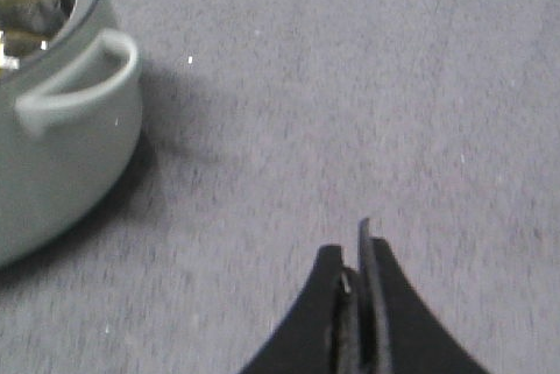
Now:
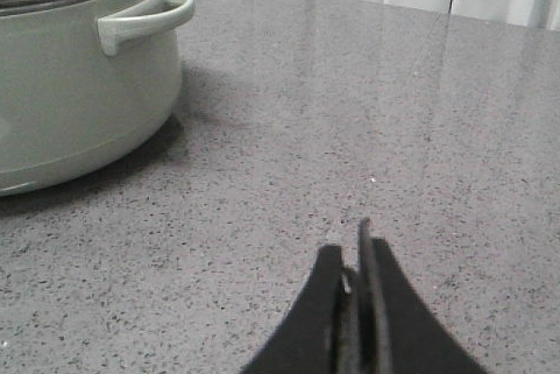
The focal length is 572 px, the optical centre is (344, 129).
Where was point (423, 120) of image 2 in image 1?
[424, 145]
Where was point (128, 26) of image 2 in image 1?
[54, 109]
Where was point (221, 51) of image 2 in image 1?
[196, 44]
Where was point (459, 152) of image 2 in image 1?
[463, 193]
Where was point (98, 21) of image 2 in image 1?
[18, 107]
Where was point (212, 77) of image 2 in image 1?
[184, 85]
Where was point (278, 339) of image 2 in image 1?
on the gripper
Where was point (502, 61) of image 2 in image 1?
[518, 48]
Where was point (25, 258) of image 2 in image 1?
out of view
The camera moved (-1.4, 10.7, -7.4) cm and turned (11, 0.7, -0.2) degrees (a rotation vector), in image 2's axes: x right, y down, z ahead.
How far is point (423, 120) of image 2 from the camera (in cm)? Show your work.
Same point in image 1: (424, 145)
Lens distortion: small
Corrected for the turn = (424, 145) rotated by (-11, -0.7, 0.2) degrees = (418, 257)
Parallax in y = 257 - 120 = 137 px
Pixels from centre = 257 - 129 = 128 px
Depth = (focal length * move down - pixels from centre * move ahead) / parallax = (572 * 10.7 - 128 * (-7.4)) / 137 = (6120.4 - (-947.2)) / 137 = 7067.6 / 137 = 51.6 cm
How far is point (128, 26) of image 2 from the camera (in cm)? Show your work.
Same point in image 1: (54, 109)
Lens distortion: small
Corrected for the turn = (54, 109) rotated by (-11, -0.7, 0.2) degrees = (42, 219)
Parallax in y = 219 - 26 = 193 px
Pixels from centre = 219 - 129 = 90 px
Depth = (focal length * move down - pixels from centre * move ahead) / parallax = (572 * 10.7 - 90 * (-7.4)) / 193 = (6120.4 - (-666)) / 193 = 6786.4 / 193 = 35.2 cm
